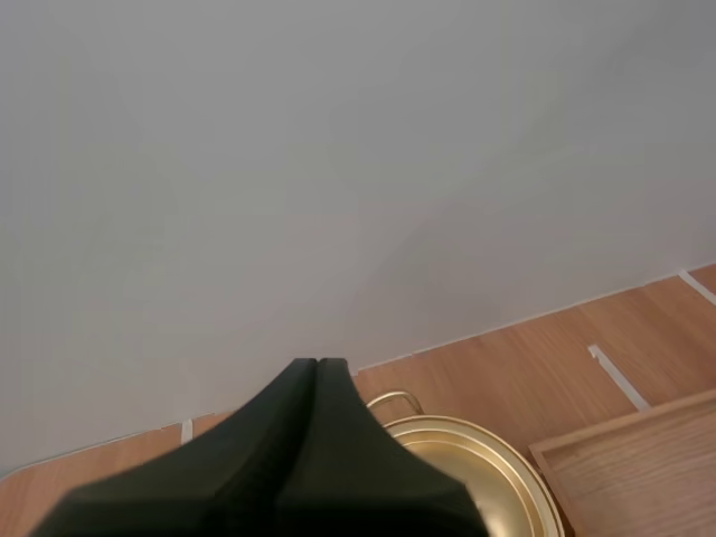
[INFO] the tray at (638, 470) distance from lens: 36.7cm
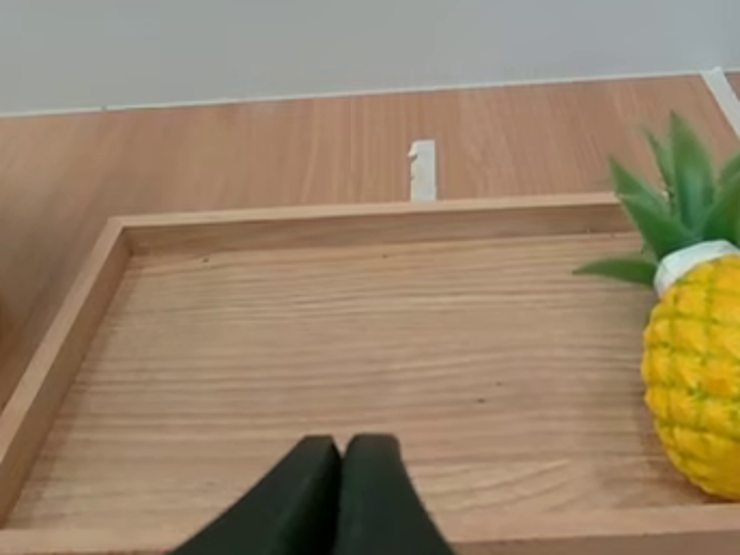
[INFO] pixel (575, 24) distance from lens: 44.1cm
